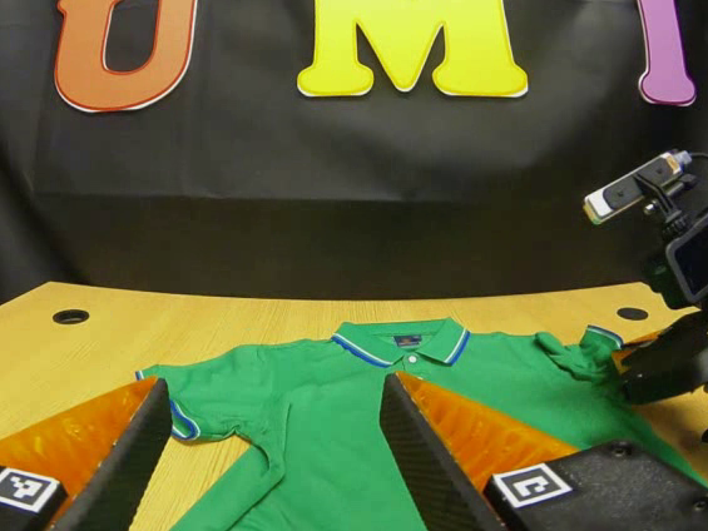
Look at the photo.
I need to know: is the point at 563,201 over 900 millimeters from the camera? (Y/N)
N
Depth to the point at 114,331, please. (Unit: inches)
The camera is 17.2 inches from the point at 114,331.
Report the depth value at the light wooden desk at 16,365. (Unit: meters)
0.309 meters, roughly.
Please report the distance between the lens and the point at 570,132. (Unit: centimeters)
About 53.3 centimeters.
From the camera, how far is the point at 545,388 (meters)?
0.350 meters, roughly.
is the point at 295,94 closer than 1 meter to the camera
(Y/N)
Y
